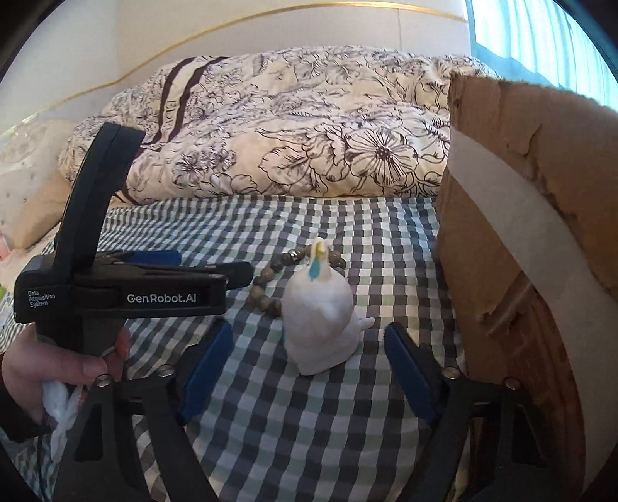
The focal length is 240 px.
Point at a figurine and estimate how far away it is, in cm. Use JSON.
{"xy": [323, 328], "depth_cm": 10.8}
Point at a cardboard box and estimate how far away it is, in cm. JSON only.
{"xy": [507, 253], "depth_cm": 7.2}
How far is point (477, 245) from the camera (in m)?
0.101
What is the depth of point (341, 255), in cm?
21.3
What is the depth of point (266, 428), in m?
0.107
